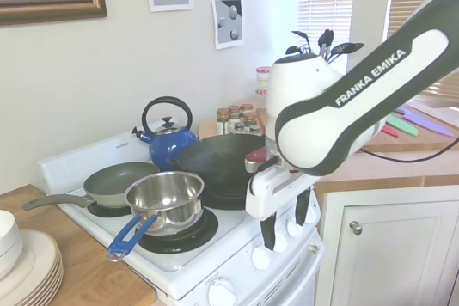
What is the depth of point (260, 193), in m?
0.550
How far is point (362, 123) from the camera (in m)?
0.372
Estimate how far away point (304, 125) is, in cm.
41.2
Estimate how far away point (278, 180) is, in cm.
56.7
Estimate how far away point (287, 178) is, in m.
0.589
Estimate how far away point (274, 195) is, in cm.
57.4
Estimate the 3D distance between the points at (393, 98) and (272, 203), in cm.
28.4
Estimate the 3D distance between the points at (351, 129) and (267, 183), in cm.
19.5
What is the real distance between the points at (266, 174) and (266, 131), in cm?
7.3
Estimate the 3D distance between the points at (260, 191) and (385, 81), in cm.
26.2
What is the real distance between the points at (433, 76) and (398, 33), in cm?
5.4
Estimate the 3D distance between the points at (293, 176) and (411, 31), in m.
0.325
